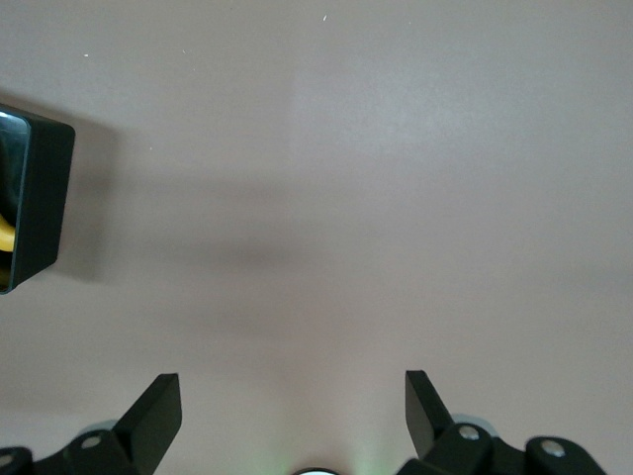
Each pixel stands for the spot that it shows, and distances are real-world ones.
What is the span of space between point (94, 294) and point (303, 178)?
1.295 feet

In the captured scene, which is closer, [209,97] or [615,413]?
[209,97]

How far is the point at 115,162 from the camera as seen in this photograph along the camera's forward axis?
569mm

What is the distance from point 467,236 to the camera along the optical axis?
0.58 metres

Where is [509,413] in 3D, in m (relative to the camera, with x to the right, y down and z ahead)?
(0.327, 0.299, 0.650)

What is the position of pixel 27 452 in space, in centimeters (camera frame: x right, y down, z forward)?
(-7.6, 5.6, 10.0)

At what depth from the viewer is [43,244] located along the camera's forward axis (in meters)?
0.55

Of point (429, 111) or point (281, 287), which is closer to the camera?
point (429, 111)

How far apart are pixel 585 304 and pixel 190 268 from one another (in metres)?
0.62

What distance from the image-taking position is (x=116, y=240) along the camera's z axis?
600 mm

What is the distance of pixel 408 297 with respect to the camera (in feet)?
1.98

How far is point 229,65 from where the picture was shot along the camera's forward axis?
52.9 cm

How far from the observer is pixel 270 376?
2.134 feet

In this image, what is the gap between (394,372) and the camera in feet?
2.10

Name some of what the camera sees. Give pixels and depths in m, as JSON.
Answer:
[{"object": "box", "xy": [40, 198], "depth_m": 0.511}]

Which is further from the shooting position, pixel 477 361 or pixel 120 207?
pixel 477 361

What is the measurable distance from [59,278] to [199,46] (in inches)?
16.96

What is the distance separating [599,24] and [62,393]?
1012 millimetres
